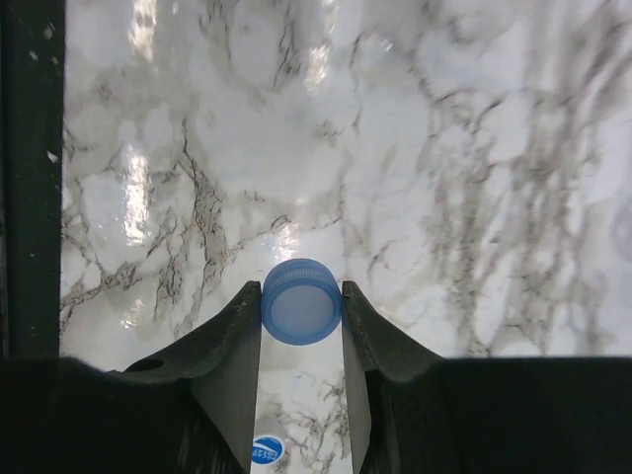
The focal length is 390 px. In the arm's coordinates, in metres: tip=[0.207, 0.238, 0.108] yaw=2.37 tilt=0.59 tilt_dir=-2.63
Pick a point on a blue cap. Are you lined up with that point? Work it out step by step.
Blue cap: at (301, 298)
Where the gripper would land: (302, 290)
Gap right in the picture ≈ -0.002 m
Gap up in the picture ≈ 0.004 m
Picture right, in the arm's axes = (cos(yaw), sin(yaw)) = (cos(2.37), sin(2.37)) = (-0.717, 0.697)
Picture up, in the arm's axes = (-sin(yaw), cos(yaw)) = (-0.697, -0.717)
Move = gap right × picture right + gap up × picture up = -0.002 × (-0.717, 0.697) + 0.004 × (-0.697, -0.717) = (-0.001, -0.004) m
Goal = tip + move = (0.207, 0.238) + (-0.001, -0.004) = (0.206, 0.234) m
Length of the move = √((-0.001)² + (-0.004)²) = 0.004 m
Lined up (within 0.02 m)? 0.004 < 0.02, so yes
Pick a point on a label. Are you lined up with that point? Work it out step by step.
Label: at (267, 446)
Where the gripper would land: (302, 290)
Gap right in the picture ≈ -0.017 m
Gap up in the picture ≈ -0.163 m
Picture right, in the arm's axes = (cos(yaw), sin(yaw)) = (cos(2.37), sin(2.37)) = (-0.717, 0.697)
Picture up, in the arm's axes = (-sin(yaw), cos(yaw)) = (-0.697, -0.717)
Move = gap right × picture right + gap up × picture up = -0.017 × (-0.717, 0.697) + (-0.163) × (-0.697, -0.717) = (0.126, 0.105) m
Goal = tip + move = (0.207, 0.238) + (0.126, 0.105) = (0.333, 0.343) m
Length of the move = √(0.126² + 0.105²) = 0.164 m
Lined up (within 0.02 m)? 0.164 ≥ 0.02, so no
